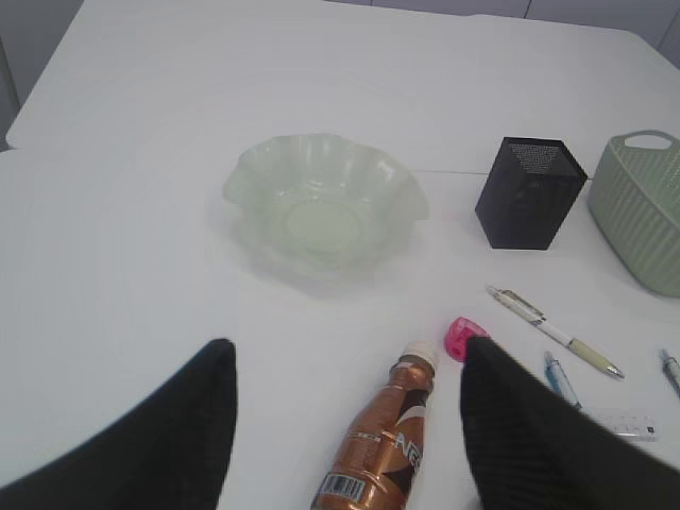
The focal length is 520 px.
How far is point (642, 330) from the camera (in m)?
0.548
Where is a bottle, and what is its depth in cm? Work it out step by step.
Pixel: (383, 442)
Edges: (352, 422), (422, 456)
Size in the image = sqrt((422 - 352)^2 + (456 - 422)^2) = 78 px
Actual size ≈ 5.4 cm
Distance = focal length * actual size / size in the image = 520 * 5.4 / 78 = 36.0 cm
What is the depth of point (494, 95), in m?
0.890
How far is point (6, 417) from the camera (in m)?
0.394
